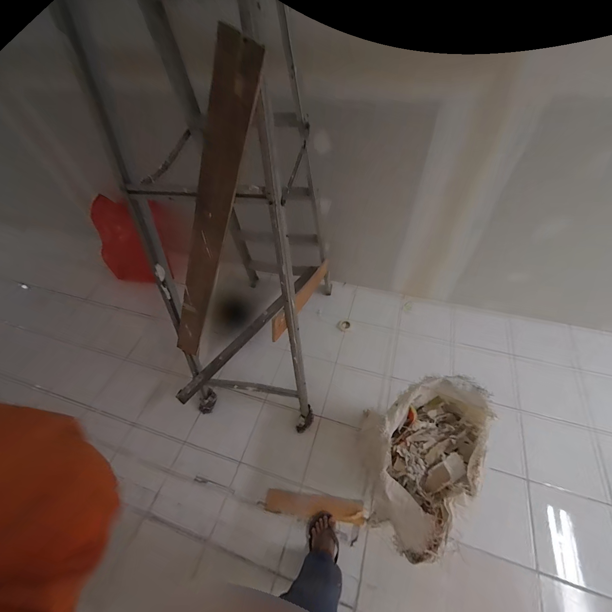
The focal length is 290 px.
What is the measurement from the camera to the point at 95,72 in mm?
608

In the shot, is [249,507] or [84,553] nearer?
[84,553]

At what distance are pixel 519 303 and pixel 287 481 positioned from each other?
1.60 m

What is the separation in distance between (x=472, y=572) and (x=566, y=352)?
4.284ft

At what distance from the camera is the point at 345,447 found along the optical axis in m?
1.36

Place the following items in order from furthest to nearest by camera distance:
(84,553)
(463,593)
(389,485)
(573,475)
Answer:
(573,475) > (463,593) > (389,485) > (84,553)

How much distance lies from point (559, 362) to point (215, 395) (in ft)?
6.56

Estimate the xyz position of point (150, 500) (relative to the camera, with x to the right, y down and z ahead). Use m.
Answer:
(-0.723, 0.904, 1.339)

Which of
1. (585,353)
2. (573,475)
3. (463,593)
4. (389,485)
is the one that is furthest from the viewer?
(585,353)

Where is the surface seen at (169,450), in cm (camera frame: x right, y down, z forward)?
(-69.6, 73.3, 146.3)

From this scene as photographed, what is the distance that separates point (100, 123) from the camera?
0.63 meters

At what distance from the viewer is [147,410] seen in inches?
65.09

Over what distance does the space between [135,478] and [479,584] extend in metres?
1.49

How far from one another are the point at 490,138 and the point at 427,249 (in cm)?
58.3

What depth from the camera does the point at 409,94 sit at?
1.36m

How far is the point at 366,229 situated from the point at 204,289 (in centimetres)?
119.9

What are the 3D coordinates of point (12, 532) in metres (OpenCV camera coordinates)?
(-0.157, 0.121, 0.154)

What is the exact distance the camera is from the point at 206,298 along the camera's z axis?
0.92 m

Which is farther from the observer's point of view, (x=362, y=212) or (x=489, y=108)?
(x=362, y=212)

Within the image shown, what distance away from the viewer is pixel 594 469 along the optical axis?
1281 mm

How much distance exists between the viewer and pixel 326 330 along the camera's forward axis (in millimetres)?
1771

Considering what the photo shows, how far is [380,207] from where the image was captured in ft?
5.55

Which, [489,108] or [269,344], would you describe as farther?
[269,344]
